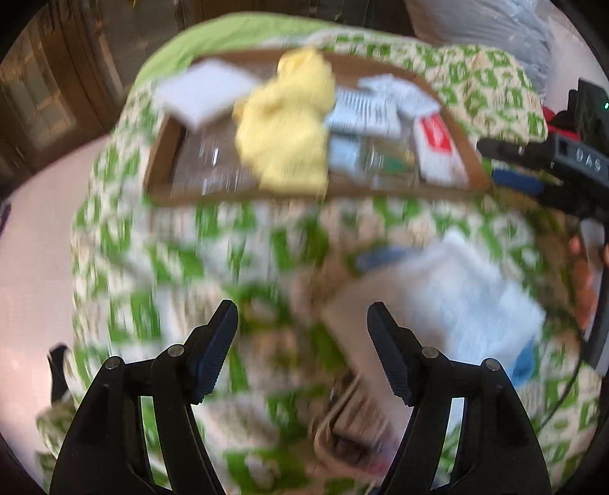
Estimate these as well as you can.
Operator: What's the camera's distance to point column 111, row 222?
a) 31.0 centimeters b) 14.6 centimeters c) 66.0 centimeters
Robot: b)
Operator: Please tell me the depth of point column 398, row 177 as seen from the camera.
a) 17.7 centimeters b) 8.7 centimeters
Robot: a)
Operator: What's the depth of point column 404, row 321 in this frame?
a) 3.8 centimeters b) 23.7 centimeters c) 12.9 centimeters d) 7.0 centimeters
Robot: c)
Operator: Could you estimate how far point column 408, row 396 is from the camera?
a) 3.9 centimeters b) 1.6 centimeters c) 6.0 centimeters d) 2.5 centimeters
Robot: c)
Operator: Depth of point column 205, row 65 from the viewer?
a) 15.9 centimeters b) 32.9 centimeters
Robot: a)
